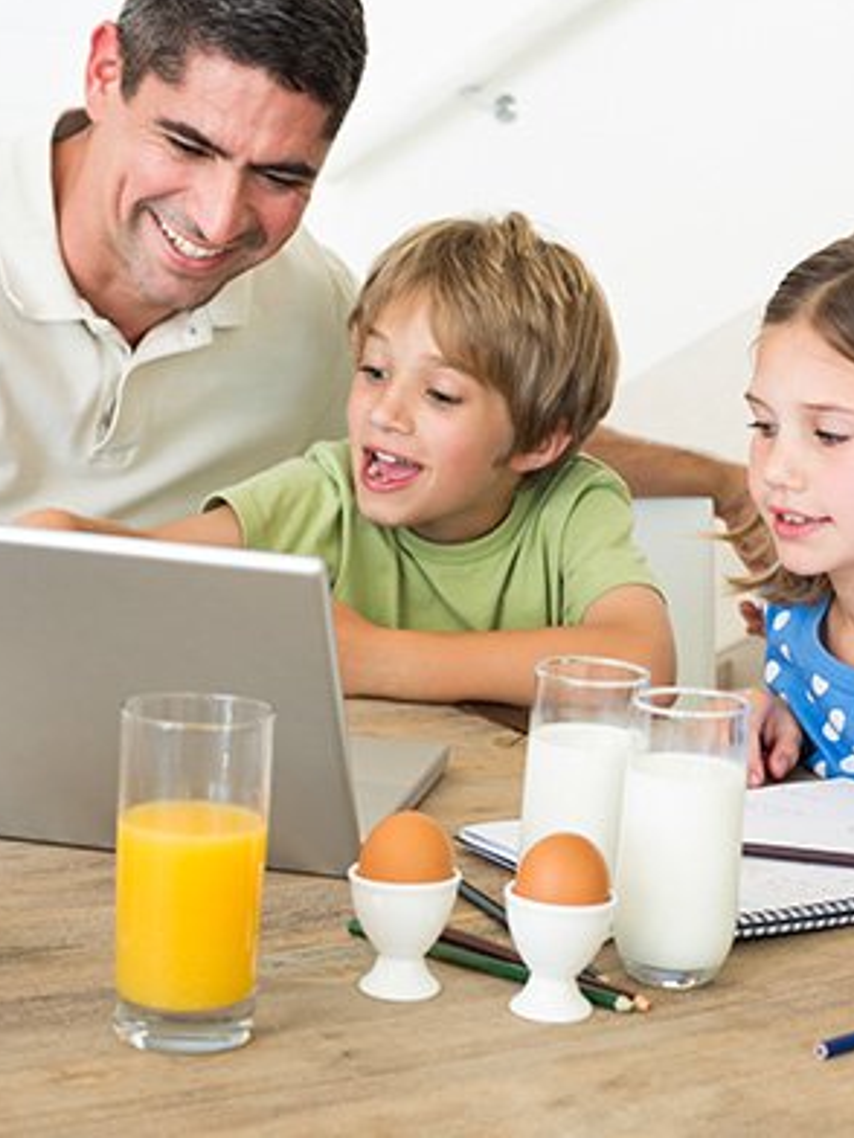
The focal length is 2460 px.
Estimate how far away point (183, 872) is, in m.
1.17
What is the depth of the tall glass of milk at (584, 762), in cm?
137.5
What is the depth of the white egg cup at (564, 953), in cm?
124.6
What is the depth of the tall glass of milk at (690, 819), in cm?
129.6
